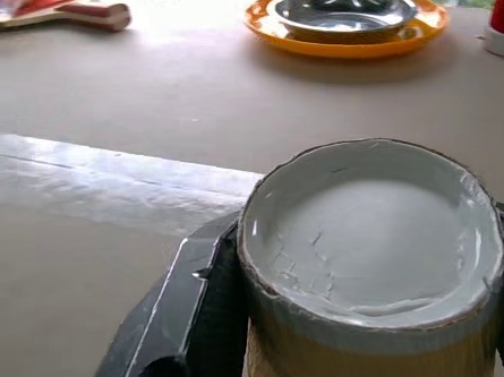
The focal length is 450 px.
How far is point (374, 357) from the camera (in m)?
0.068
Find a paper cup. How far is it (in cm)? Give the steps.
Position in the image: (374, 250)
Opposite edges: (250, 290), (498, 290)
Apparent span = 498 - 250 = 248 px
Physical span ≈ 4.1 cm
Distance = focal length * physical span / apparent span = 450 * 4.1 / 248 = 7.4 cm
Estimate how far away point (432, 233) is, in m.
0.084
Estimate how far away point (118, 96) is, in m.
0.335
